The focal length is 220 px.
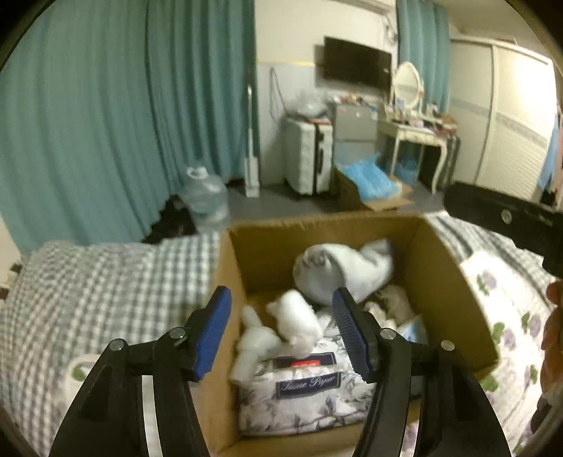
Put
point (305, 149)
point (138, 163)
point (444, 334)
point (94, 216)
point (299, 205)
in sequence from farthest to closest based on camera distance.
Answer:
point (299, 205), point (305, 149), point (138, 163), point (94, 216), point (444, 334)

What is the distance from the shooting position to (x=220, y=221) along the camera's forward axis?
1.380 metres

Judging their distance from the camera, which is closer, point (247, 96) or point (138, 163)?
point (138, 163)

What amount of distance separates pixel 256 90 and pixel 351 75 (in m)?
0.835

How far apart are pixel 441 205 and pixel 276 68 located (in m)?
1.946

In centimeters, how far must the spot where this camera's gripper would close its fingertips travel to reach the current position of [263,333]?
4.5

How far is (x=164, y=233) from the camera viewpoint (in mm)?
1336

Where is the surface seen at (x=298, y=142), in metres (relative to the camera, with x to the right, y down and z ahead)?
(0.137, -0.667, 1.454)

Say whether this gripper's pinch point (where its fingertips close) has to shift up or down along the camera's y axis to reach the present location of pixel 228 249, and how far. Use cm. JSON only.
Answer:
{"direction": "up", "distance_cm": 2.3}

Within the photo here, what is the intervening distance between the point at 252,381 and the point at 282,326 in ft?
0.168

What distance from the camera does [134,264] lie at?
268mm

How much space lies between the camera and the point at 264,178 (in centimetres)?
193.2

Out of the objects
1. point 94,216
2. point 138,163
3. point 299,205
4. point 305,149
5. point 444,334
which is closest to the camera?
point 444,334

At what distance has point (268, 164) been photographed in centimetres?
185.6

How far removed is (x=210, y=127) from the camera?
5.259 feet

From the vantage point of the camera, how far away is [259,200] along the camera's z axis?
176.1cm

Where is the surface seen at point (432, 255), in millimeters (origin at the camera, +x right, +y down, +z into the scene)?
(161, 21, 186)

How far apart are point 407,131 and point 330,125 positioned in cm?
72.2

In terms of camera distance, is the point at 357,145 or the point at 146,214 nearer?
the point at 146,214

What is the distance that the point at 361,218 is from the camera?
0.194 m

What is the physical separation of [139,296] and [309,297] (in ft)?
0.670

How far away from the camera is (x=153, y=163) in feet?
4.689

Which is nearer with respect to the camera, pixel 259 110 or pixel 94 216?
pixel 94 216

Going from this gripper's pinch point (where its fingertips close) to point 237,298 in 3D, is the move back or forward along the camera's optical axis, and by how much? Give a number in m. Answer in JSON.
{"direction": "forward", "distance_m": 0.054}

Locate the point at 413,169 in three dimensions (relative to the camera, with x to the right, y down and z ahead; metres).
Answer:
(1.280, -0.628, 1.727)

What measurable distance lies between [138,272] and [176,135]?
1.711 meters

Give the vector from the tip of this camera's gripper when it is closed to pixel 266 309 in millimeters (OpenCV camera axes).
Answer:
(-13, 39, 76)
